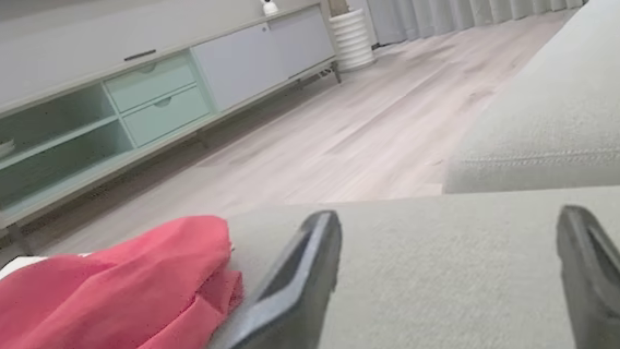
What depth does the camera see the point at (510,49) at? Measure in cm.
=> About 273 centimetres.
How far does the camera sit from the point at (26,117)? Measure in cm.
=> About 223 centimetres.
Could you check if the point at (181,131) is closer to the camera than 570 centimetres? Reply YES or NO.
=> YES.
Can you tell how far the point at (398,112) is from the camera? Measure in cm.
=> About 226 centimetres.
